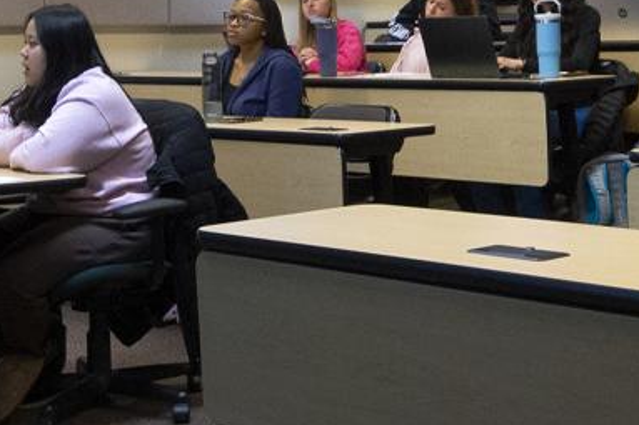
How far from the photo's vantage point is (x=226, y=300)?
9.04ft

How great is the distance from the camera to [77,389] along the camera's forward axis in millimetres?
4197

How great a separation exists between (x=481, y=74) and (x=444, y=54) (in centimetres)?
19

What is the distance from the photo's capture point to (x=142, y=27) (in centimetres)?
767

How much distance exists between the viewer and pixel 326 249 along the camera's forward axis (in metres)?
2.54

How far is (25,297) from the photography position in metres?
4.01

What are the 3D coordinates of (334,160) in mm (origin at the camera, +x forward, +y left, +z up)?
(4870, -49, 174)

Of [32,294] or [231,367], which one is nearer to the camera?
[231,367]

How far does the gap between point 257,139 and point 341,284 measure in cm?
266

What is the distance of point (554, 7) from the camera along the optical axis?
6450 millimetres

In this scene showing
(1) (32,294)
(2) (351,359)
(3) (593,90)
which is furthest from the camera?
(3) (593,90)

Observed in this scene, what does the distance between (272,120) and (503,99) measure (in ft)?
3.49

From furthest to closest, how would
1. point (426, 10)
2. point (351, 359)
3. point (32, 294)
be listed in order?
1. point (426, 10)
2. point (32, 294)
3. point (351, 359)

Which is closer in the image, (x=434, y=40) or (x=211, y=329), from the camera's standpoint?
(x=211, y=329)

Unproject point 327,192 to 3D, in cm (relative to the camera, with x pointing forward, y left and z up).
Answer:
(495, -3, 7)

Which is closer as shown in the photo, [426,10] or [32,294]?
[32,294]

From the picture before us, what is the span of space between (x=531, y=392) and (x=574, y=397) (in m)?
0.08

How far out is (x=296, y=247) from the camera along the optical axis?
8.53 ft

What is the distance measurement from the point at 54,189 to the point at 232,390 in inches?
53.2

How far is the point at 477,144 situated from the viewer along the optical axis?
609 centimetres

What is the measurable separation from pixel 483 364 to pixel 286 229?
0.56 m

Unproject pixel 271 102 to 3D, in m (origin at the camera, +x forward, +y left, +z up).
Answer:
(5.66, 0.19, 0.43)

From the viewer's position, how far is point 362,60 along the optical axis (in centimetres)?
719
